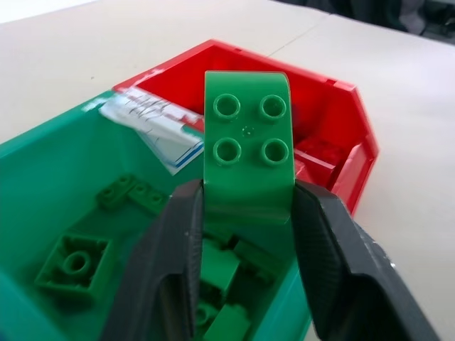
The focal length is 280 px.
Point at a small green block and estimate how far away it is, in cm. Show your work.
Location: (112, 195)
Edges: (100, 205), (136, 179)
Span in pixels = √((136 − 100)² + (205 − 179)²) = 44 px
True span ≈ 3.1 cm
Depth = focal length × true span / span in pixels = 280 × 3.1 / 44 = 19.7 cm
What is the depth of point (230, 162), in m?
0.10
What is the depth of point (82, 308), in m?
0.16
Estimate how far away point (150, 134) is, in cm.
18.7
